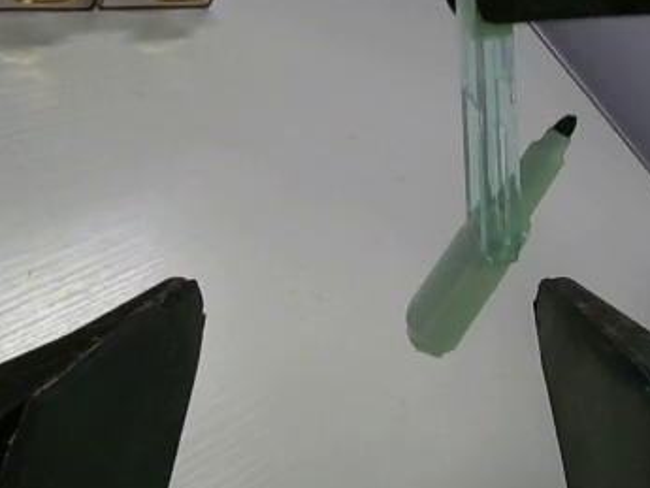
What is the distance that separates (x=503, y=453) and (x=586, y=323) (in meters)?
0.333

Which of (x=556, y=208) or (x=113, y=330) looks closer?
(x=113, y=330)

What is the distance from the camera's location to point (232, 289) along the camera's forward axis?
1.293 feet

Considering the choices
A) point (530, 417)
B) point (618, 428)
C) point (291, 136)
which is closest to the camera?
point (618, 428)

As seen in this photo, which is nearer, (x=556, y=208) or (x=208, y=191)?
(x=208, y=191)

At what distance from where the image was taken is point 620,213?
23.82 inches

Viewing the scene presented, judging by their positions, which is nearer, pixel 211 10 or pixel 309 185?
pixel 309 185

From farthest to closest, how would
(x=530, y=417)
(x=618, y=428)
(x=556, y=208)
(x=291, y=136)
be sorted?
(x=556, y=208) > (x=291, y=136) > (x=530, y=417) > (x=618, y=428)

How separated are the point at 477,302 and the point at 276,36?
35.6 cm

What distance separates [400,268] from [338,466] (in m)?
0.134

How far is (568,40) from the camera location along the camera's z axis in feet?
2.448

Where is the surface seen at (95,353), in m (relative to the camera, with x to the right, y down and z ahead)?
(-0.031, 0.015, 0.105)

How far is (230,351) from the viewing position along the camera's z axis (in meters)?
0.375

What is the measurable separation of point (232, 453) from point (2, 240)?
0.143 meters

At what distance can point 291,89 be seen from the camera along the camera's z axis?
49.3 cm

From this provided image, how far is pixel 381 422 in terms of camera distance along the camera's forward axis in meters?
0.393

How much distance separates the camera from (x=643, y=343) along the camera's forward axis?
0.100 metres

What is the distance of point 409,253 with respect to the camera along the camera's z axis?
1.529ft

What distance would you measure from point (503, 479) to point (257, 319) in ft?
0.541

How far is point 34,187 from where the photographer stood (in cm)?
37.1

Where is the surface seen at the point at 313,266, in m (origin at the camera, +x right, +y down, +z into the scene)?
(-0.006, 0.013, 0.425)

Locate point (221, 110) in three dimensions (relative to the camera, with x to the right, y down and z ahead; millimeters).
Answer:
(-62, -82, 454)

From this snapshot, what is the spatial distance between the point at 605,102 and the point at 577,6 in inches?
24.75
